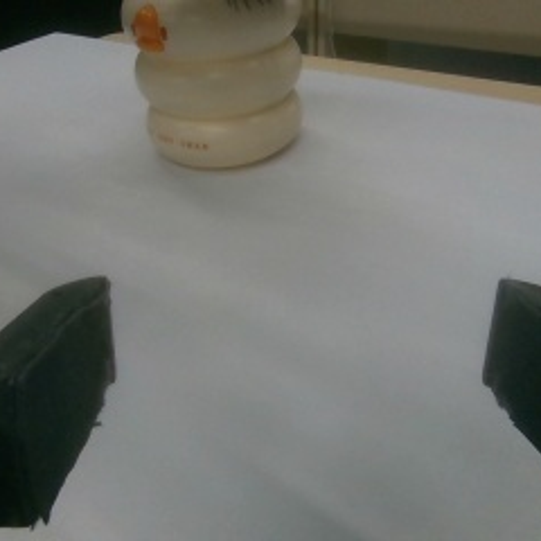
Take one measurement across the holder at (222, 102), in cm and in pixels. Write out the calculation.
Actual size: about 9.3 cm
Edges: (138, 84), (296, 84)
Apparent size = 296 - 138 = 158 px
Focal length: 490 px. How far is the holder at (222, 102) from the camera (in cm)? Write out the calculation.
Distance = focal length * actual size / apparent size = 490 * 9.3 / 158 = 28.8 cm
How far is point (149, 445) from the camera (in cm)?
16.7
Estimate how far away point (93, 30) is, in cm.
75.2
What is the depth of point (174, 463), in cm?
16.1
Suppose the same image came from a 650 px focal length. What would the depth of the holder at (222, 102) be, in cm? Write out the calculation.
Distance = focal length * actual size / apparent size = 650 * 9.3 / 158 = 38.3 cm
